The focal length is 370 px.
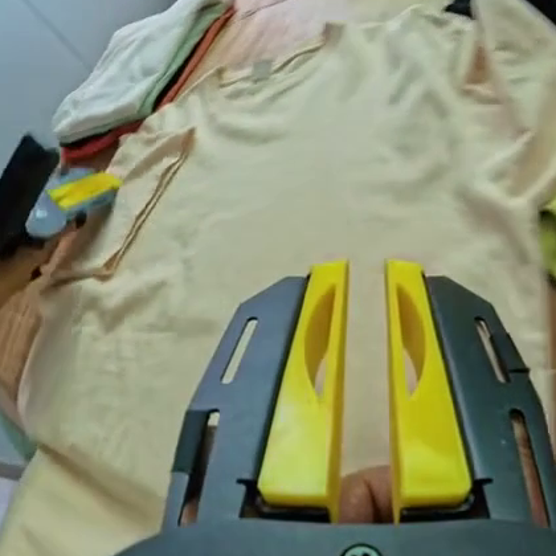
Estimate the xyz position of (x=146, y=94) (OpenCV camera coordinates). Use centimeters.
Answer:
(-23.4, -30.1, 57.8)

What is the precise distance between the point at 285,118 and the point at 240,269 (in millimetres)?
180

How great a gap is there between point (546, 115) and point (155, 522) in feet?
1.443

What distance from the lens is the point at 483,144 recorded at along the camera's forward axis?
0.235 meters

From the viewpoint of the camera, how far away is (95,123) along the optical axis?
0.627 meters

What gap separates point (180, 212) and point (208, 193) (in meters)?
0.038

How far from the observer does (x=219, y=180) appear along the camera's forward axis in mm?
388

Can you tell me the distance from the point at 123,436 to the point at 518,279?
33.1cm

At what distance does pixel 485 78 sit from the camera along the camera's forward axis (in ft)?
0.868

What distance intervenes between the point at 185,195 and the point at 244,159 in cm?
7.8

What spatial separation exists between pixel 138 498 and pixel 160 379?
0.332ft

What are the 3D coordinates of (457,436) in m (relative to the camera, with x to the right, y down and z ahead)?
(0.033, 0.031, 0.062)

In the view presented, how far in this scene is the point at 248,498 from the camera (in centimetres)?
6.2

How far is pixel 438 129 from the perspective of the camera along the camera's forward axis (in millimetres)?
261

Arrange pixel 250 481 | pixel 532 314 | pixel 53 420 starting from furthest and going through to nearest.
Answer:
pixel 53 420 → pixel 532 314 → pixel 250 481

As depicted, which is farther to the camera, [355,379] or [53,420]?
[53,420]

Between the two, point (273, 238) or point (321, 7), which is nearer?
point (273, 238)

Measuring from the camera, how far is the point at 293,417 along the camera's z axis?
74 mm

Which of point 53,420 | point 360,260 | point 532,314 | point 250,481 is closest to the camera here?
point 250,481

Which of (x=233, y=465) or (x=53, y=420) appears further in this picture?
(x=53, y=420)

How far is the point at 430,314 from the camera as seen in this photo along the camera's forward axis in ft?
0.298

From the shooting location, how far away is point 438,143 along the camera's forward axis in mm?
256

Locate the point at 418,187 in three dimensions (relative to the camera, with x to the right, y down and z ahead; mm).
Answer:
(100, -67, 251)
